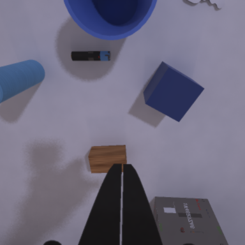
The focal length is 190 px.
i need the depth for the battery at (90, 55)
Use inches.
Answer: The depth of the battery at (90, 55) is 8.3 inches.
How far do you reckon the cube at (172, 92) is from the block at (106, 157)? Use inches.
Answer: A straight line from the cube at (172, 92) to the block at (106, 157) would be 4.8 inches long.
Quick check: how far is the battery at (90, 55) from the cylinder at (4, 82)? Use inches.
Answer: Straight-line distance, the battery at (90, 55) to the cylinder at (4, 82): 3.6 inches.
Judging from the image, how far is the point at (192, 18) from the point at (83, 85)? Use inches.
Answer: The point at (192, 18) and the point at (83, 85) are 5.7 inches apart.
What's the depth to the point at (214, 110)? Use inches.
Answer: Measured from the camera, the point at (214, 110) is 9.5 inches away.
